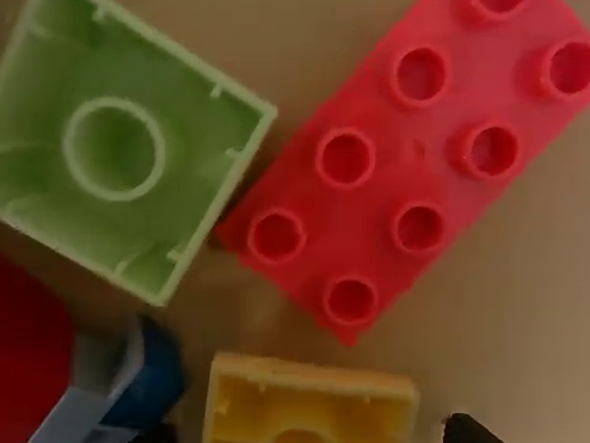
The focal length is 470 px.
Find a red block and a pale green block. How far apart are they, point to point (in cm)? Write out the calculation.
Red block: pixel (486, 68), depth ≈ 7.3 cm
Pale green block: pixel (112, 145), depth ≈ 6.9 cm
Offset in the image plane ≈ 5.9 cm
Depth offset = 7.3 - 6.9 = 0.4 cm
Straight-line distance = √(offset in the image plane² + depth offset²) = √(5.9² + 0.4²) = 5.9 cm
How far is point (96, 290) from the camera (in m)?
0.092
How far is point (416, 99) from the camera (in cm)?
7.2
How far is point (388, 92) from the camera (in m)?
0.073
